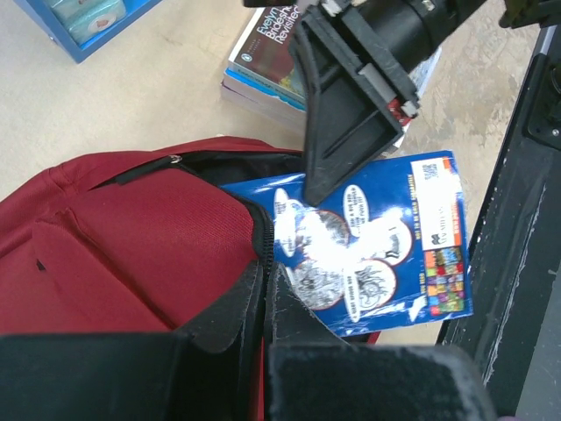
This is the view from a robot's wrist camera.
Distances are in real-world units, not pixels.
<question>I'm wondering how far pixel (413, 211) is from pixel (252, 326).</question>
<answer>19.5 cm.</answer>
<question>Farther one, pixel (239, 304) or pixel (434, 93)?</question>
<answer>Pixel (434, 93).</answer>
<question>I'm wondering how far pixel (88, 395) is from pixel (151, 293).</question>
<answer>20.8 cm.</answer>
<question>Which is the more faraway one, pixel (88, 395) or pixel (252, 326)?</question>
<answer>Pixel (252, 326).</answer>
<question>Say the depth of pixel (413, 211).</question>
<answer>25.0 cm.</answer>
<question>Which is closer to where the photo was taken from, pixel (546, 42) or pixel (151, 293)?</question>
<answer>Pixel (151, 293).</answer>
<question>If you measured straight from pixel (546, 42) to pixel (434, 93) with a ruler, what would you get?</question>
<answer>19.6 cm.</answer>
